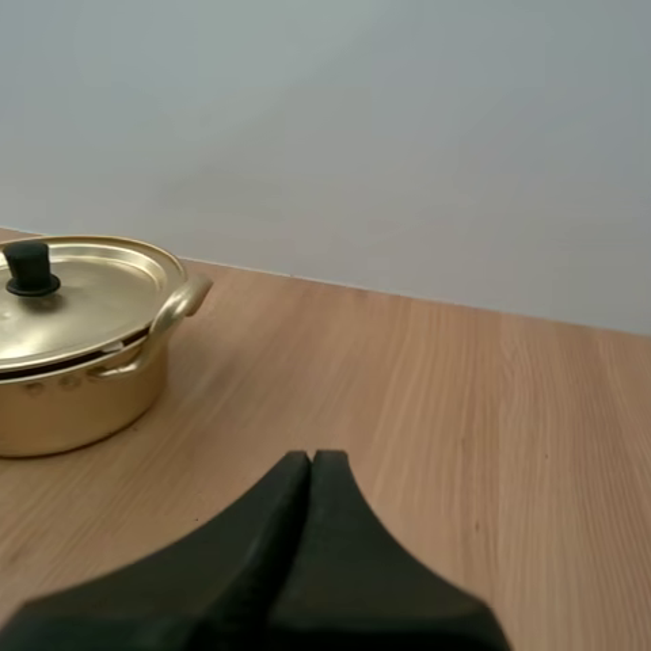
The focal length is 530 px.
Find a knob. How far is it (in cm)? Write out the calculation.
Position in the image: (26, 257)
Edges: (28, 240), (34, 295)
Span in the image = sqrt((34 - 28)**2 + (295 - 240)**2) = 55 px
Actual span ~ 3.1 cm
Distance from the camera = focal length * actual span / span in the image = 530 * 3.1 / 55 = 29.9 cm
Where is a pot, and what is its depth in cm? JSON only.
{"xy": [56, 326], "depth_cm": 27.9}
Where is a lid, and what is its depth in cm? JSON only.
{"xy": [41, 301], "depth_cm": 29.2}
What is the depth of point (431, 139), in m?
0.424
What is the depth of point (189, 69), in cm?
43.3
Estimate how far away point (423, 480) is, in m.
0.301
